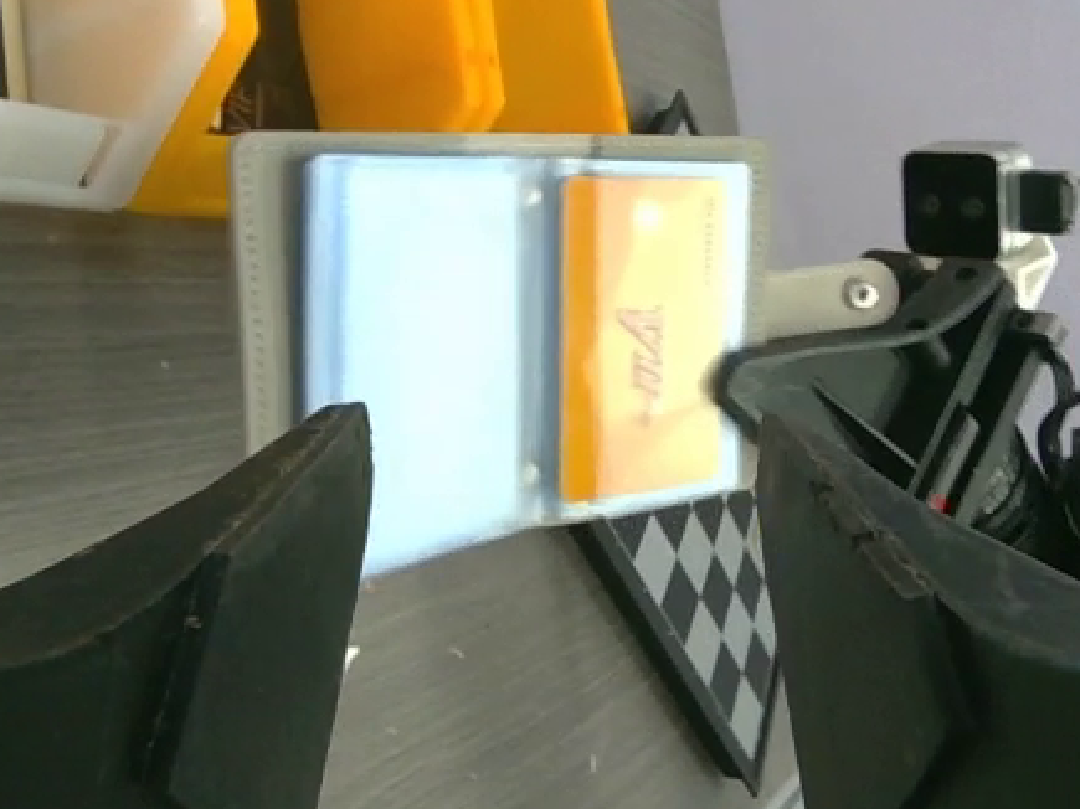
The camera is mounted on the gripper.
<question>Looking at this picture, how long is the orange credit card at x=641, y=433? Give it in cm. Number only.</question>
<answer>8.5</answer>
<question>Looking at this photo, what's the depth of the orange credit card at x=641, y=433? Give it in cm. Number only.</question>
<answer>29.1</answer>
